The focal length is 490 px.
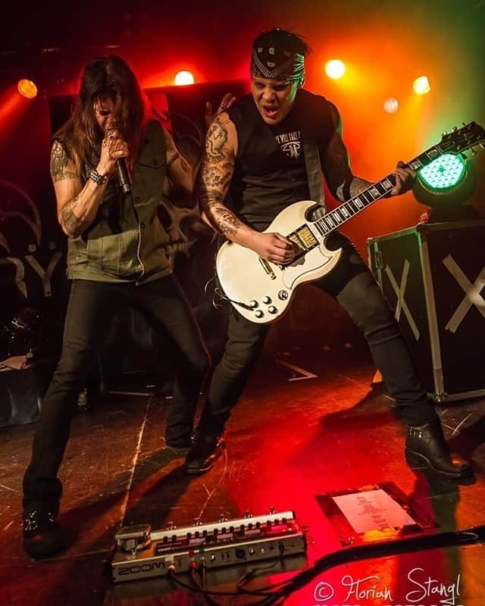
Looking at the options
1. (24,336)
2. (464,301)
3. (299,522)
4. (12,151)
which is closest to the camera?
(299,522)

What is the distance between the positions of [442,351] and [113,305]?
2.14m

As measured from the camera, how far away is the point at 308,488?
211cm

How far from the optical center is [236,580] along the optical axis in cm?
152

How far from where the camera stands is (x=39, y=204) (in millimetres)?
5734

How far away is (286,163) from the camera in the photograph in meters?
2.39

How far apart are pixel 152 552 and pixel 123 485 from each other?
2.88ft

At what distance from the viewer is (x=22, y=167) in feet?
19.2

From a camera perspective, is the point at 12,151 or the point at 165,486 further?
the point at 12,151

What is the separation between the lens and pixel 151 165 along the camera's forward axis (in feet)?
7.72

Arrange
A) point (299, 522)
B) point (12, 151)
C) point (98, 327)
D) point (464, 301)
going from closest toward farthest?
point (299, 522) → point (98, 327) → point (464, 301) → point (12, 151)

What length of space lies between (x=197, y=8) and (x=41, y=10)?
1.82 m

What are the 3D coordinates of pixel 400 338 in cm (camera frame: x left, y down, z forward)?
(-71, 16, 221)

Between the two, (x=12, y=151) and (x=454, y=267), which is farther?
(x=12, y=151)

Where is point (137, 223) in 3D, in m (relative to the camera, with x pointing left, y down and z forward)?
(0.49, -0.37, 2.29)

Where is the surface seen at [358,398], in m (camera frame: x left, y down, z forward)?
(-0.83, 0.68, 3.52)

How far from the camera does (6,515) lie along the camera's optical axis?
2.22 meters

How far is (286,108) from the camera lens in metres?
2.37

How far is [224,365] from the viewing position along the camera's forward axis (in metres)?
2.43

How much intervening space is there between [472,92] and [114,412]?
5867 mm

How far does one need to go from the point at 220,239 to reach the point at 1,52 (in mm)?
4948

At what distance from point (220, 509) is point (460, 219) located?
260 centimetres
